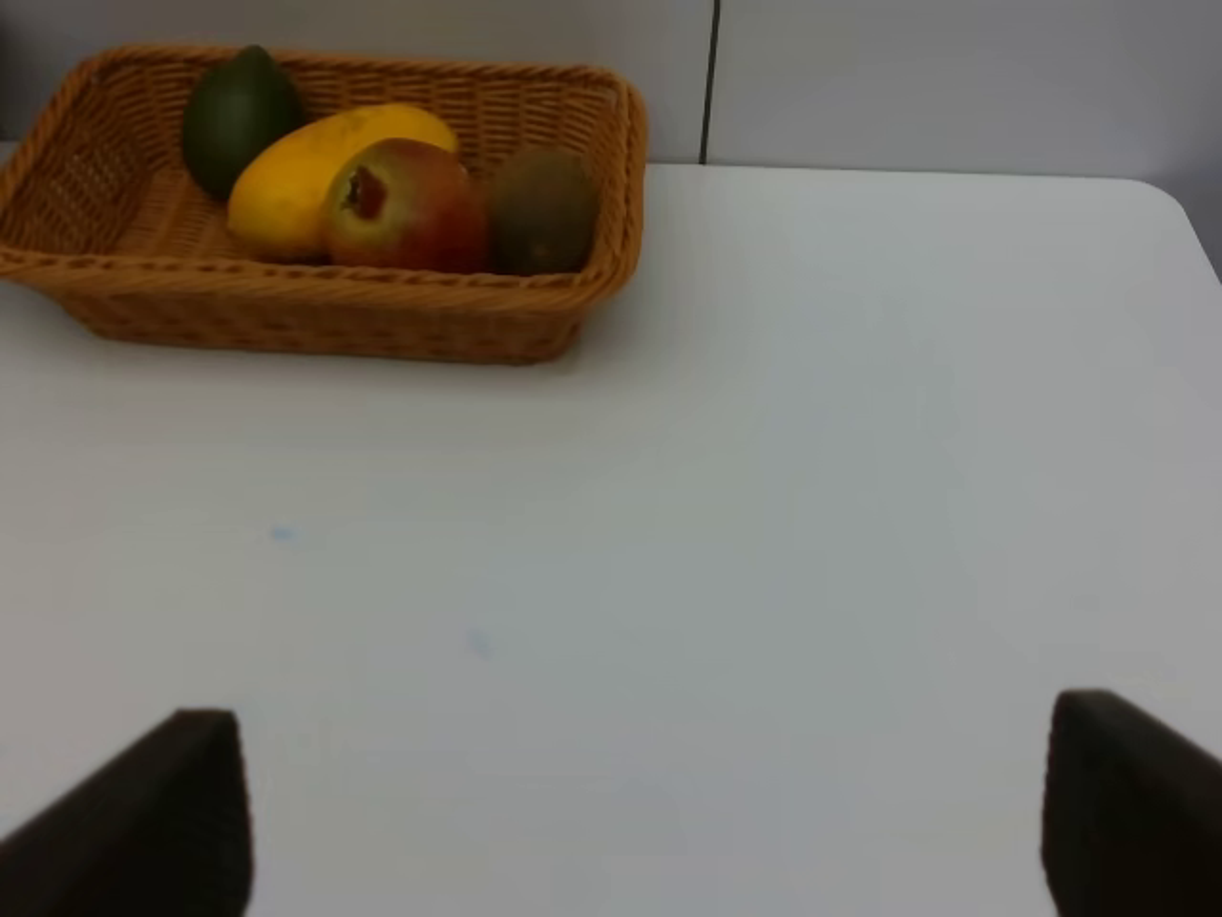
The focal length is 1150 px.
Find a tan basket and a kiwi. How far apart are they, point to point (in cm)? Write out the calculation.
Tan basket: pixel (107, 228), depth ≈ 60.5 cm
Kiwi: pixel (541, 195), depth ≈ 55.2 cm
Difference in the image plane ≈ 22.9 cm
Depth difference = 60.5 - 55.2 = 5.3 cm
Distance = sqrt(difference in the image plane^2 + depth difference^2) = sqrt(22.9^2 + 5.3^2) = 23.5 cm
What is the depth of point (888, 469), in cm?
51.7
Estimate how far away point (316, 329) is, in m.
0.534
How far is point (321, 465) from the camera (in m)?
0.511
